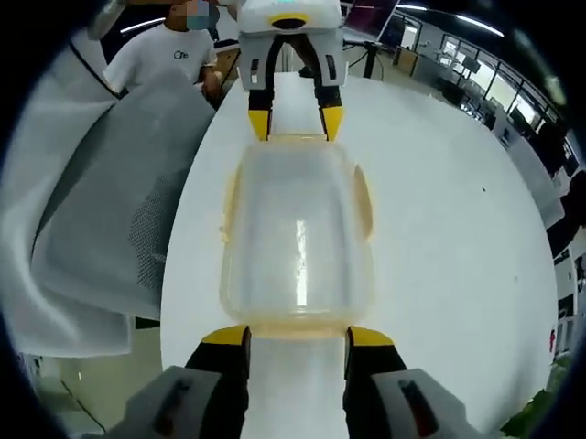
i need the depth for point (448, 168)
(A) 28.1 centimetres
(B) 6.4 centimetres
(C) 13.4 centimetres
(A) 28.1 centimetres
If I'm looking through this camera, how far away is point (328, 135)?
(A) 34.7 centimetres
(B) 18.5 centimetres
(B) 18.5 centimetres
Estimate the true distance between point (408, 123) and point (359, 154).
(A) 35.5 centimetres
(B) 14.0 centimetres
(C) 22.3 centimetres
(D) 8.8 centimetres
(C) 22.3 centimetres
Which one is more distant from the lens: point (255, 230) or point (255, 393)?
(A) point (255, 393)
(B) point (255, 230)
(B) point (255, 230)
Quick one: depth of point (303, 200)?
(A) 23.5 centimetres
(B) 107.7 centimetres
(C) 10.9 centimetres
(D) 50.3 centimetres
(A) 23.5 centimetres
